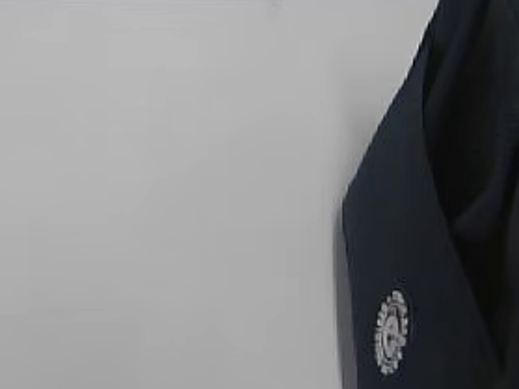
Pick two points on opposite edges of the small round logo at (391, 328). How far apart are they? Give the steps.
Actual span: about 3.6 cm
Edges: (391, 293), (391, 375)
Apparent span = 375 - 293 = 82 px
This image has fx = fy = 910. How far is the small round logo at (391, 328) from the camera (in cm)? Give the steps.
Depth = focal length * actual span / apparent span = 910 * 3.6 / 82 = 40.0 cm
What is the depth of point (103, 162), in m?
0.57
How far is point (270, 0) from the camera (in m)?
0.70
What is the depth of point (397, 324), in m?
0.40
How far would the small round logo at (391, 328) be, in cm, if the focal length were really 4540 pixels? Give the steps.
Depth = focal length * actual span / apparent span = 4540 * 3.6 / 82 = 199.3 cm
